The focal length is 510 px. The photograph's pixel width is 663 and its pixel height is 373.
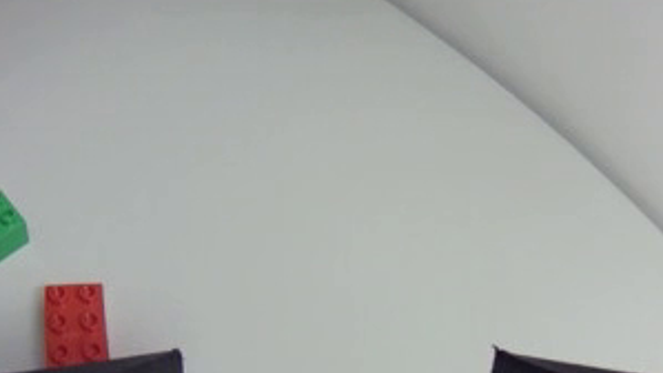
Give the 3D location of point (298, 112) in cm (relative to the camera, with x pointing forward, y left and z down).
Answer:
(42.7, 2.8, -6.3)

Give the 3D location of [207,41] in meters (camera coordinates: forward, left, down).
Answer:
(0.460, 0.118, -0.140)

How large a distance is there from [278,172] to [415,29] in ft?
1.27

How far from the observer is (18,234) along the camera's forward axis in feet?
0.79

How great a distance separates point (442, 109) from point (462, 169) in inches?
3.65

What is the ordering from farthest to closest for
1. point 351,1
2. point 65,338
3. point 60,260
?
point 351,1, point 60,260, point 65,338

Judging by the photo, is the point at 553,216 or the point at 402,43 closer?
the point at 553,216

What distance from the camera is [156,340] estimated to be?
0.804 feet

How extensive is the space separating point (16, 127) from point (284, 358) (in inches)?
9.70

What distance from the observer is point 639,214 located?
1.795 ft

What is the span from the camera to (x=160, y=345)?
9.59 inches

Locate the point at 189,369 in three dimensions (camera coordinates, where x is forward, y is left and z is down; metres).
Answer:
(0.241, 0.074, 0.093)

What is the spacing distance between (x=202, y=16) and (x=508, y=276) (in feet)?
1.27

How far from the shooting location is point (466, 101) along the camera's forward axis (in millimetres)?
559

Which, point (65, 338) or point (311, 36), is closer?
point (65, 338)

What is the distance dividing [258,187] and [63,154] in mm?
139

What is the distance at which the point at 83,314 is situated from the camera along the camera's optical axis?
8.46 inches

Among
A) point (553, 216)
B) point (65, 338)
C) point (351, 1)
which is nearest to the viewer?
point (65, 338)

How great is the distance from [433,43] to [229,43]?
29.6cm

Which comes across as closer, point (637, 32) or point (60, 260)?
point (60, 260)

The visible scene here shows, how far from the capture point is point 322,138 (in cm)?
41.3

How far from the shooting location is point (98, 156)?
0.32 metres

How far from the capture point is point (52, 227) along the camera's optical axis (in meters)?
0.27
